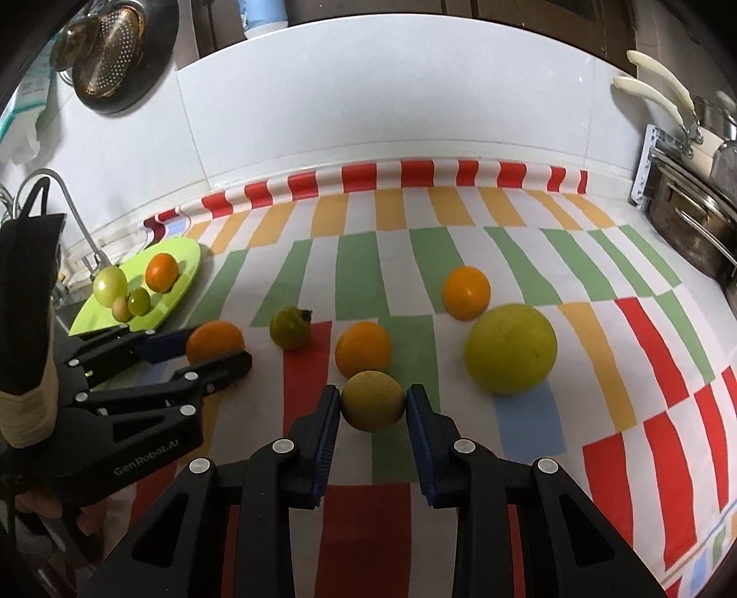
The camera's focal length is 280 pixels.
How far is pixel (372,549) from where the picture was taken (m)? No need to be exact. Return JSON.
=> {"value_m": 0.10}
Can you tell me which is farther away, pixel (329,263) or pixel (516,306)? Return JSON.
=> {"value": "pixel (329,263)"}
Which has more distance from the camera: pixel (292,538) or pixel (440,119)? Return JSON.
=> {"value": "pixel (440,119)"}
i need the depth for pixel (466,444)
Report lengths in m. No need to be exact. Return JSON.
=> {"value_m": 0.07}
